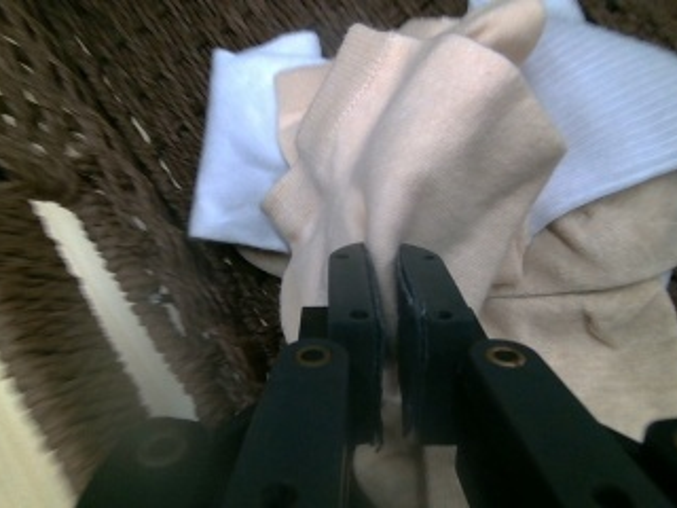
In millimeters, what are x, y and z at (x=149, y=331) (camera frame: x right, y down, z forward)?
(-56, 23, 137)

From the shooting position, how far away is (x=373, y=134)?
128 millimetres

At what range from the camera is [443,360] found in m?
0.078

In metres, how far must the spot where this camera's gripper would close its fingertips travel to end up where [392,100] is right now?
0.053

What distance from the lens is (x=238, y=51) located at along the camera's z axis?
0.664ft

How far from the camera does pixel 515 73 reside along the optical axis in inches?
4.16

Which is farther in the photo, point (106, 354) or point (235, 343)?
point (235, 343)

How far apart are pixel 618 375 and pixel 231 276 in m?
0.145

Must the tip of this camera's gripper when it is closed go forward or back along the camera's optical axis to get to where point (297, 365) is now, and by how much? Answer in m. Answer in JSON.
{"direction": "back", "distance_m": 0.043}

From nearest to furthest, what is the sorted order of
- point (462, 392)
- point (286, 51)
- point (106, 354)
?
point (462, 392) → point (106, 354) → point (286, 51)

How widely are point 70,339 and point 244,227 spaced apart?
8.0 centimetres

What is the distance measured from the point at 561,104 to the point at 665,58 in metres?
0.033

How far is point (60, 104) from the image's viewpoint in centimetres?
15.4

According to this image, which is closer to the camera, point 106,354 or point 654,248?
point 106,354

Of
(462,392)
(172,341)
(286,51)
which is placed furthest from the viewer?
(286,51)

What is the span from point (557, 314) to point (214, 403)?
11.4cm

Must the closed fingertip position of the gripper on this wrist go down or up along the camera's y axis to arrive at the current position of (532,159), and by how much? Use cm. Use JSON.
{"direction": "up", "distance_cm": 3.3}

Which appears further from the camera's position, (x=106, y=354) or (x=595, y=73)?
(x=595, y=73)

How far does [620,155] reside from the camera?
0.141m

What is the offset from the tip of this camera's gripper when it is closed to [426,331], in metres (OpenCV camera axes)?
(0.006, 0.005, -0.035)

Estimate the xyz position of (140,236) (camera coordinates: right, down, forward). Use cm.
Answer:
(-6.4, -0.6, 14.8)

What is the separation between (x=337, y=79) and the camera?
14.6 centimetres

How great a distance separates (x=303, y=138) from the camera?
0.155 m

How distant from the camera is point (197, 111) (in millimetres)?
202

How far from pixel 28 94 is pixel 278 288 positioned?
0.108 meters

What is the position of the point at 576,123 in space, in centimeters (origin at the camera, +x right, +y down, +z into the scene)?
(7.7, -4.2, 14.8)

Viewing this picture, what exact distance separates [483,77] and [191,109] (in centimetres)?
14.1
